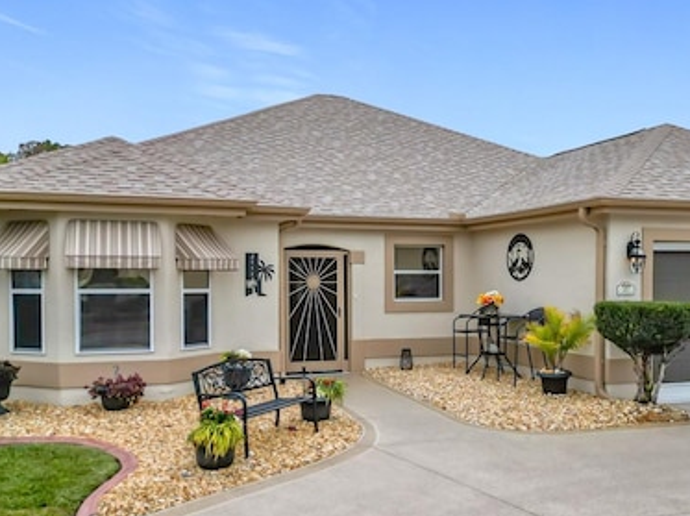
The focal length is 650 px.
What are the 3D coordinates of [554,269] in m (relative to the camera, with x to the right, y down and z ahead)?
(4.16, 0.22, 12.56)

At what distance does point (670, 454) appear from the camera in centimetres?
771

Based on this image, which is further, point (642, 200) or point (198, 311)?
point (198, 311)

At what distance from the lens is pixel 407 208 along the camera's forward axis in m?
15.7

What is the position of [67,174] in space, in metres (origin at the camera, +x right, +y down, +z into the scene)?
(-4.62, -1.38, 11.94)

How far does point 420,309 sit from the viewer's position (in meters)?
15.6

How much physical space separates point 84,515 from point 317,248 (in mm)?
9517

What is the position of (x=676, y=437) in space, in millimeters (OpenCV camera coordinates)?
(4646, 2522, 8517)

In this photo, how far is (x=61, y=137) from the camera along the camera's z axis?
2164 inches

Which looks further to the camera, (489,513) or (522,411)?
(522,411)

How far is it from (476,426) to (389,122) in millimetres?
13222

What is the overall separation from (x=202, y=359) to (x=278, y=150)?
24.9 ft

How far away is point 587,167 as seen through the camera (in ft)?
46.2

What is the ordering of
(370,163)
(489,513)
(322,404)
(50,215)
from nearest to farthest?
(489,513), (322,404), (50,215), (370,163)

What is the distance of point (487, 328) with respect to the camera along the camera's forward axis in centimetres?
1448

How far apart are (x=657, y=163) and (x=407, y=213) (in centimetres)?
570

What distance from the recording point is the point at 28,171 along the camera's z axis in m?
11.9

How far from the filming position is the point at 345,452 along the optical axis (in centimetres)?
824

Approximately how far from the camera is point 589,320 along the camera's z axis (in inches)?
426

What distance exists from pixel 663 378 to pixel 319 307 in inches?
303

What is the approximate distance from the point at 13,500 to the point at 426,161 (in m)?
14.1

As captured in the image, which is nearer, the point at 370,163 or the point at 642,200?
the point at 642,200

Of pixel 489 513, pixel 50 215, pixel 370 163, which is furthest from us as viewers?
pixel 370 163
